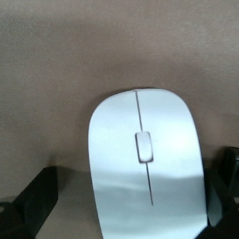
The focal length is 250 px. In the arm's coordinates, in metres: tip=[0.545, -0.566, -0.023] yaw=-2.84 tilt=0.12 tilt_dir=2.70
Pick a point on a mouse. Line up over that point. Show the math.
Mouse: pixel (144, 169)
Going straight down, the gripper lands at: (130, 182)
Gap right in the picture ≈ 0.007 m
Gap up in the picture ≈ 0.028 m
Picture right, in the arm's axes = (cos(yaw), sin(yaw)) = (cos(-2.84), sin(-2.84)) = (-0.955, -0.297)
Picture up, in the arm's axes = (-sin(yaw), cos(yaw)) = (0.297, -0.955)
Move = gap right * picture right + gap up * picture up = 0.007 * (-0.955, -0.297) + 0.028 * (0.297, -0.955) = (0.002, -0.029) m
Goal = tip + move = (0.545, -0.566) + (0.002, -0.029) = (0.547, -0.595) m
Distance to move = sqrt(0.002^2 + (-0.029)^2) = 0.029 m
Lined up before the move (within 0.02 m)? 0.029 >= 0.02, so no
